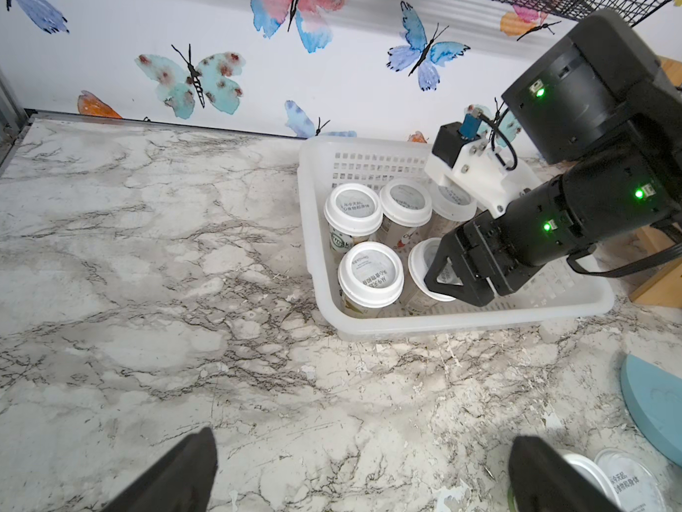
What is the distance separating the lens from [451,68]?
0.57 meters

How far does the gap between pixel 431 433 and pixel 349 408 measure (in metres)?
0.09

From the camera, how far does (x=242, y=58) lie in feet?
1.72

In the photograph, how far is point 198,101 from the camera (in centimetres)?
56.3

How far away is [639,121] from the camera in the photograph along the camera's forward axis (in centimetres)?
17.3

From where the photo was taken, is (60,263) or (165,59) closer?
(60,263)

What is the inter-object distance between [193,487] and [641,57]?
0.26 metres

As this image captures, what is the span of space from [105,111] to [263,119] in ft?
0.80

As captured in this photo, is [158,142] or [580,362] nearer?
[580,362]

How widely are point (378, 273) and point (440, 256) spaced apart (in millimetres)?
74

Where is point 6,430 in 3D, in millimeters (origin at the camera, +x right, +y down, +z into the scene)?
(-276, 135, 291)

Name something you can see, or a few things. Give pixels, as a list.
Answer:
- basket [448, 321]

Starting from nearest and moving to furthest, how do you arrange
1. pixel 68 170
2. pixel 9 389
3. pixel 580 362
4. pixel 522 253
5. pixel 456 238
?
pixel 522 253
pixel 456 238
pixel 9 389
pixel 580 362
pixel 68 170

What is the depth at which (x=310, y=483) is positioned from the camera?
0.981 ft

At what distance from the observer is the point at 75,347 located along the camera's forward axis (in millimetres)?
336

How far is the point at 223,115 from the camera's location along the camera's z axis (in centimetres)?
58.4

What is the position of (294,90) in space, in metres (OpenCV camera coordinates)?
(-0.076, -0.259, 0.570)

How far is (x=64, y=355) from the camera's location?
331 millimetres
